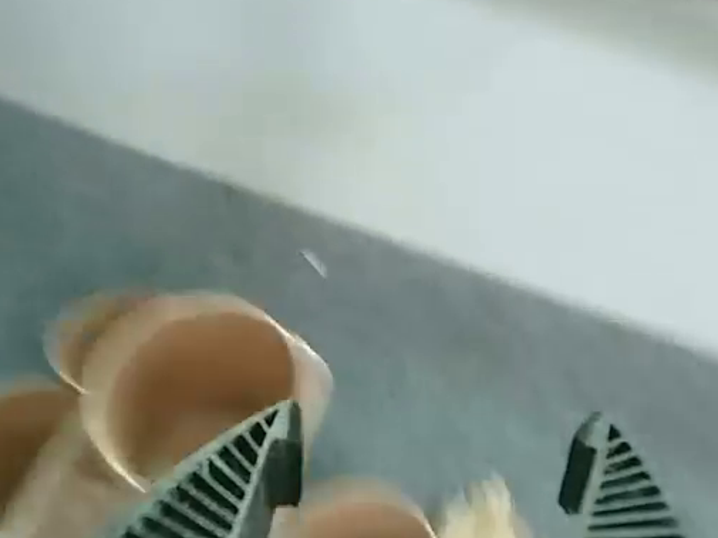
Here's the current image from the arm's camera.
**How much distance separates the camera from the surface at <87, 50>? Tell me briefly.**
The surface at <87, 50> sits 46.0 cm from the camera.

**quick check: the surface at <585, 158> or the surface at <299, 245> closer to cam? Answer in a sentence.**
Between the surface at <585, 158> and the surface at <299, 245>, the one that comes first in depth is the surface at <585, 158>.

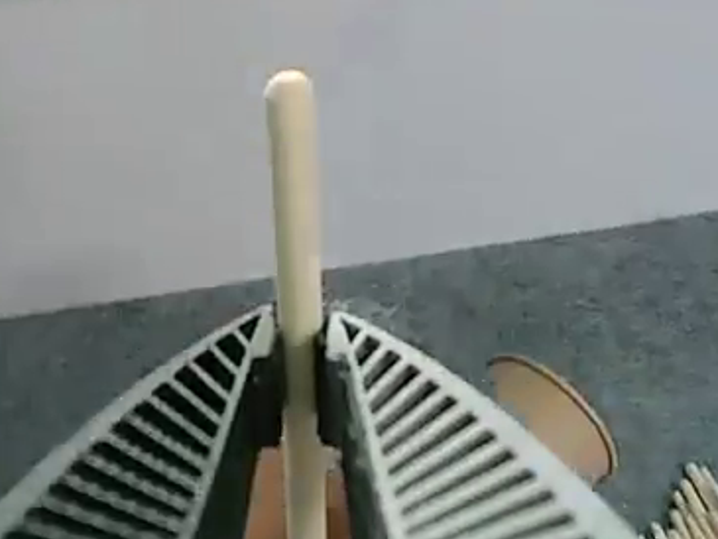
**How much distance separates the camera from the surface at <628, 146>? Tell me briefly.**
The surface at <628, 146> sits 51.8 cm from the camera.

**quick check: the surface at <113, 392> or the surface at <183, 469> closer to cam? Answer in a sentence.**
Between the surface at <113, 392> and the surface at <183, 469>, the one that comes first in depth is the surface at <183, 469>.

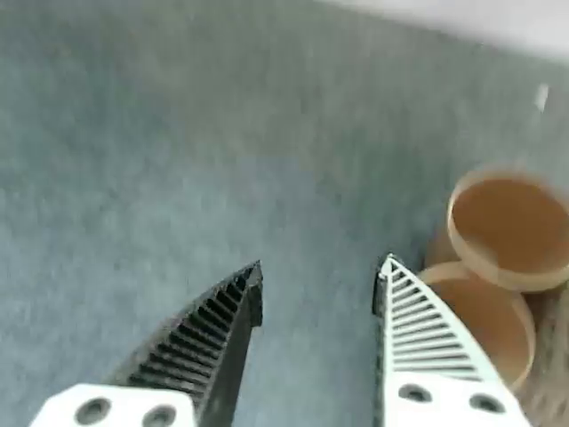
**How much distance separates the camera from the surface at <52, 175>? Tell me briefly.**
The surface at <52, 175> sits 32.3 cm from the camera.

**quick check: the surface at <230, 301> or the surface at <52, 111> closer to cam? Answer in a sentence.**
Between the surface at <230, 301> and the surface at <52, 111>, the one that comes first in depth is the surface at <230, 301>.

